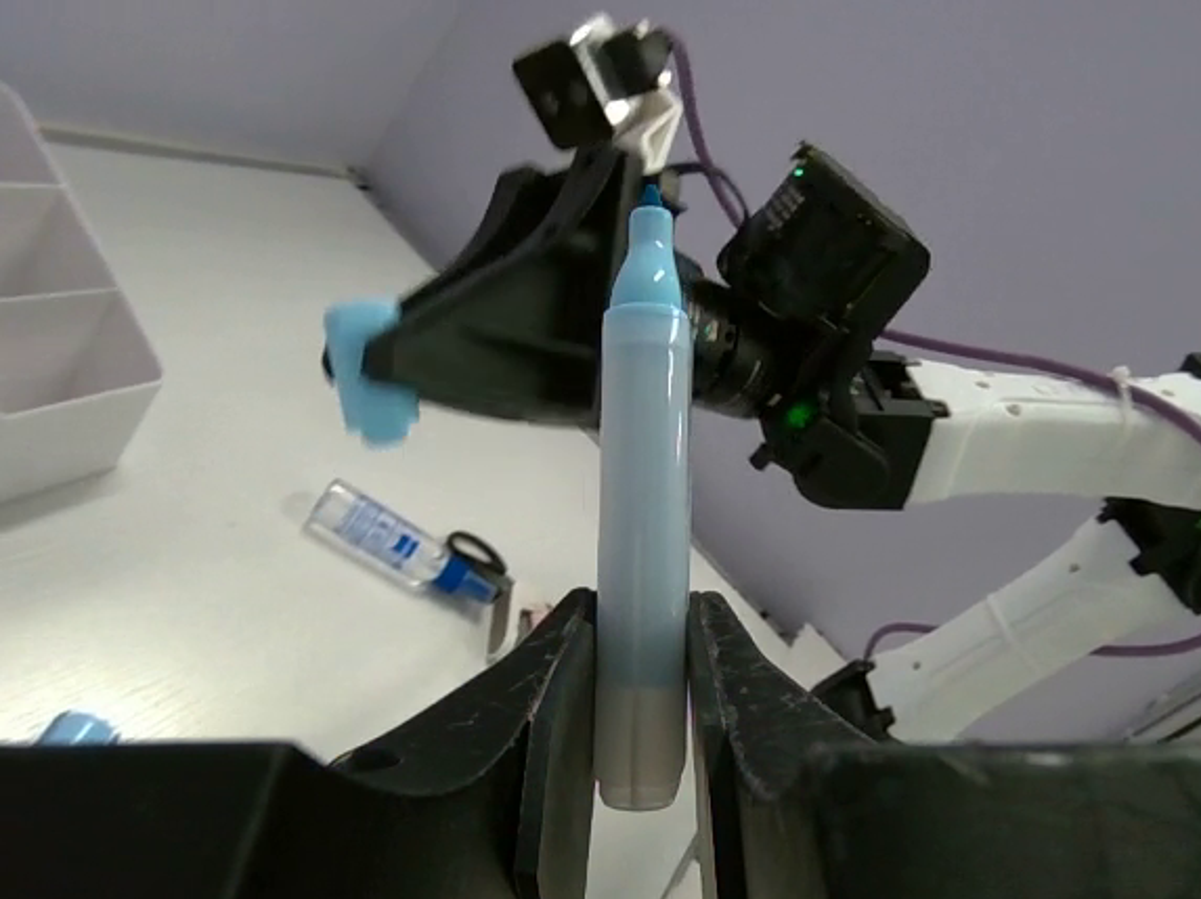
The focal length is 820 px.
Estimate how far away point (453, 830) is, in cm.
4.7
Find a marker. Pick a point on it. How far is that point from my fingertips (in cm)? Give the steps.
Where the fingertips would meet: pixel (644, 604), depth ≈ 14.9 cm
Marker: pixel (644, 334), depth ≈ 13.1 cm
Ahead = object depth − fingertip depth = 13.1 − 14.9 = -1.8 cm
Right of the fingertips ≈ 0.1 cm
Down from the fingertips ≈ -4.5 cm
Straight-line distance = √(ahead² + right² + down²) = √((-1.8)² + 0.1² + (-4.5)²) = 4.8 cm
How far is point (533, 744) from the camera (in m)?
0.081
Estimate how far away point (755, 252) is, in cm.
33.8
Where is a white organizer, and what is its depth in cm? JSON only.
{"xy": [80, 376], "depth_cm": 44.2}
